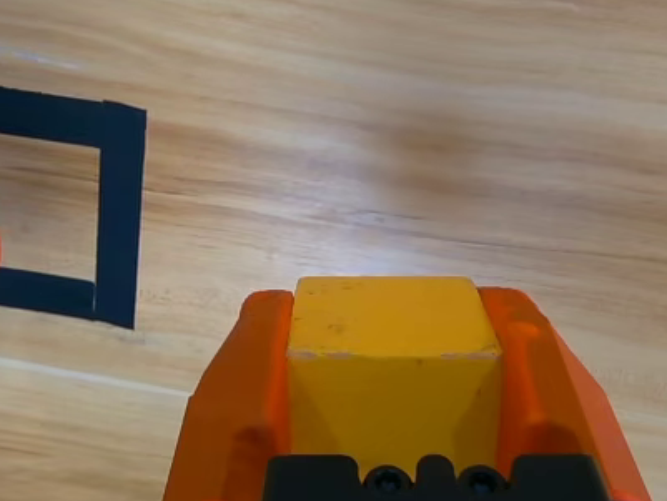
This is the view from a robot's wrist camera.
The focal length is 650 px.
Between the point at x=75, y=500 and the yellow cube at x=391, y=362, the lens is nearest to the yellow cube at x=391, y=362.
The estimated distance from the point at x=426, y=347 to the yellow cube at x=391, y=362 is 0.3 inches.
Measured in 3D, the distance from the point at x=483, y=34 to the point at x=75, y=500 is 11.9 inches.
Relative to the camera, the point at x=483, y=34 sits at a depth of 10.2 inches.
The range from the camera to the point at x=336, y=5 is 10.3 inches.
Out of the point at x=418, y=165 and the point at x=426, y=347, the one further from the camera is the point at x=418, y=165.
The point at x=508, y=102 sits 10.4 inches from the camera.
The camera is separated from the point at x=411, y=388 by 4.6 inches.
